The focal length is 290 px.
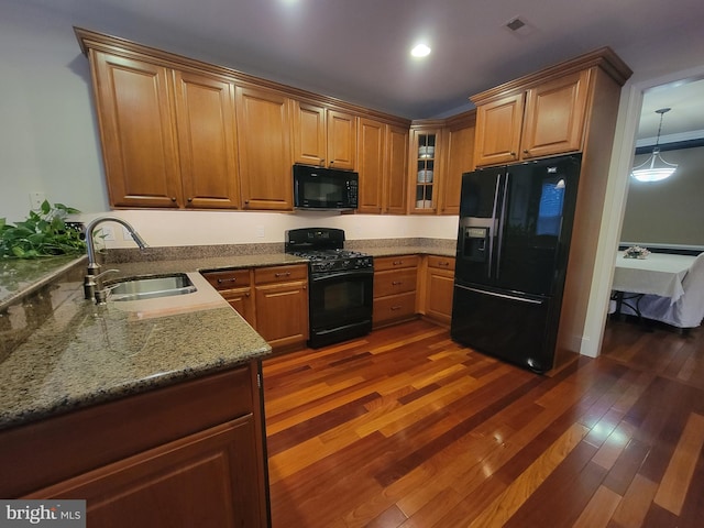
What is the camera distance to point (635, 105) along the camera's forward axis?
225 centimetres

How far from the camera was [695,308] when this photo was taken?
307 cm

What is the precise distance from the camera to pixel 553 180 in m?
2.12

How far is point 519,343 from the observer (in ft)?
7.91

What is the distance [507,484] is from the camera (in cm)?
139

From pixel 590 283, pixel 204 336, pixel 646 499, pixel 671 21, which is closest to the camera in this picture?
pixel 204 336

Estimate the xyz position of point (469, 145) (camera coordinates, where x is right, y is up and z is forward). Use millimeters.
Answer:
(1301, 1313, 3178)

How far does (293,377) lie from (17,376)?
178cm

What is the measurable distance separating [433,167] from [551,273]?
1.90 m

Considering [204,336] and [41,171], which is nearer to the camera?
[204,336]

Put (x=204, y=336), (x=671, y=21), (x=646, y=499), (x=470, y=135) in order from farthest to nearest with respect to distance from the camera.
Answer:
(x=470, y=135) > (x=671, y=21) > (x=646, y=499) > (x=204, y=336)

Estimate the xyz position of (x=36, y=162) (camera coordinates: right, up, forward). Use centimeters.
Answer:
(-221, 71, 201)

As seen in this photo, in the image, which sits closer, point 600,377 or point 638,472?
point 638,472

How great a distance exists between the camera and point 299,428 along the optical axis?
1737 mm

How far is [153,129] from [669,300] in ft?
17.5

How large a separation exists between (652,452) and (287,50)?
3612 millimetres

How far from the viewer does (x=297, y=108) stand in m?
2.68

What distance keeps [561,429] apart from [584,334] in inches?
51.9

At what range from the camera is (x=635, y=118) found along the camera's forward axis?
7.43ft

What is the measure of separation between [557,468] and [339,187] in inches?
106

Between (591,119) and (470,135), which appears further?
(470,135)

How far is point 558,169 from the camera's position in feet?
6.86

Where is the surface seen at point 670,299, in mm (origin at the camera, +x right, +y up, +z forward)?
(3527, -396, 3170)
